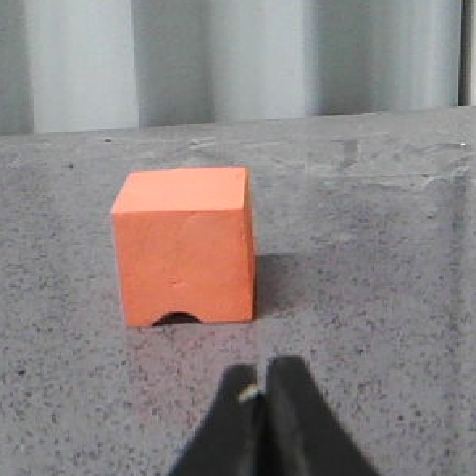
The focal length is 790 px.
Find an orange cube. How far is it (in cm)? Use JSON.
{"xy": [181, 221], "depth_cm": 36.3}
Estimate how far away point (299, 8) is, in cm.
70.7
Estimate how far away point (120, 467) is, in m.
0.29
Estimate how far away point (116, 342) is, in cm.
37.0
